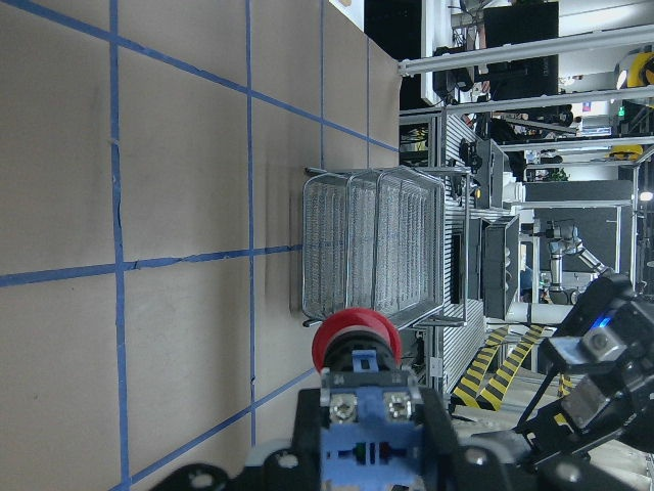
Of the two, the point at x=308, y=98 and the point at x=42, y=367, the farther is the point at x=308, y=98.
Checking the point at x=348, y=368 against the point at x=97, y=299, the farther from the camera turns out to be the point at x=97, y=299.
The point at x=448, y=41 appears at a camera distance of 1996 mm.
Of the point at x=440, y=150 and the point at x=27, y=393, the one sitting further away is the point at x=440, y=150.
